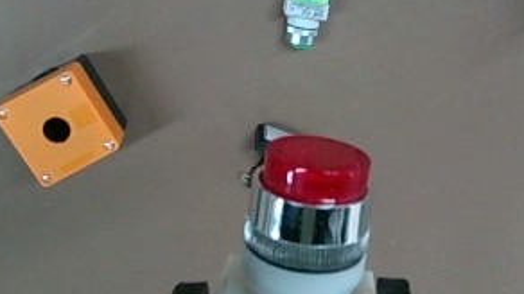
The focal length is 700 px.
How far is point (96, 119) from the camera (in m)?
0.56
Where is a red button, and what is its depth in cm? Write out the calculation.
Location: (313, 171)
Endpoints: (263, 160), (367, 181)
Apparent size = sqrt((367 - 263)**2 + (181 - 160)**2) = 106 px
Actual size ~ 2.3 cm
Distance from the camera = focal length * actual size / apparent size = 700 * 2.3 / 106 = 15.2 cm
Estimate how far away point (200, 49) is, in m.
0.63
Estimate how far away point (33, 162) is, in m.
0.56
